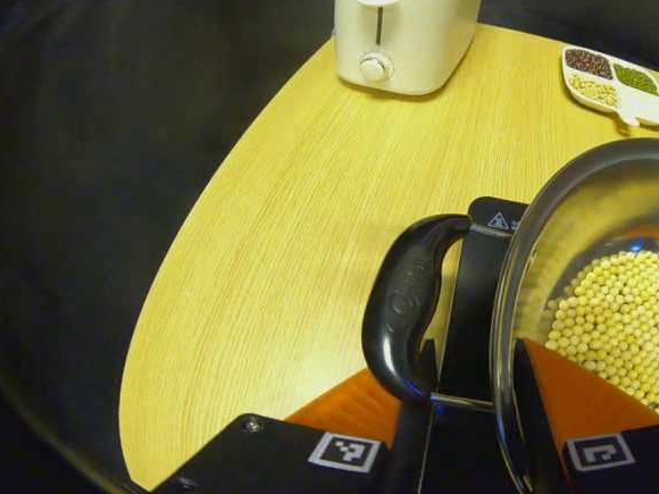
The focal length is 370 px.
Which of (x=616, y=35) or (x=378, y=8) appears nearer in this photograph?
(x=378, y=8)

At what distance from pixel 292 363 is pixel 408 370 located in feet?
0.503

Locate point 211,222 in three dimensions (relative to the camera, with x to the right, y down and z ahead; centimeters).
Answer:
(-10.3, -2.0, 30.3)

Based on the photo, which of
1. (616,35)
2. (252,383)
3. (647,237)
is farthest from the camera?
(616,35)

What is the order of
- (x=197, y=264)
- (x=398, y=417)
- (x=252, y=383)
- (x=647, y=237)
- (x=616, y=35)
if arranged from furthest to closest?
(x=616, y=35)
(x=197, y=264)
(x=252, y=383)
(x=647, y=237)
(x=398, y=417)

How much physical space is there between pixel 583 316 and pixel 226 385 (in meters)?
0.232

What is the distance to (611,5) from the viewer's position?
31.3 cm

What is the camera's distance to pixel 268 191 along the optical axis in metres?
0.312

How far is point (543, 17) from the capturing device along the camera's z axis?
40.7cm

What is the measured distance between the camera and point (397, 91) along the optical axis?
0.344 meters

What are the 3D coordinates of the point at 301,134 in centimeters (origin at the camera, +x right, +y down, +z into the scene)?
(-3.2, -12.1, 34.3)

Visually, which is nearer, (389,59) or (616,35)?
(389,59)

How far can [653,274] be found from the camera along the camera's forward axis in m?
0.151

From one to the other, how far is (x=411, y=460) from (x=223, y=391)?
0.635 feet

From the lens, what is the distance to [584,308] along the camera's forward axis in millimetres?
157

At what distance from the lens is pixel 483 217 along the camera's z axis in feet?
0.711

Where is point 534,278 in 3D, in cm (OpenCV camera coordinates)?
(9.5, 2.0, 15.2)

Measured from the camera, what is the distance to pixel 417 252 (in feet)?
0.375

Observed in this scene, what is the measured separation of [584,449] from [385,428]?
0.051 m

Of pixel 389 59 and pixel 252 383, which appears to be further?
pixel 389 59

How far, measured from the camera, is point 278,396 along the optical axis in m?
0.226

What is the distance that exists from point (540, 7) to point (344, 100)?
0.403 metres

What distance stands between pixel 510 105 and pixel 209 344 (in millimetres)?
396
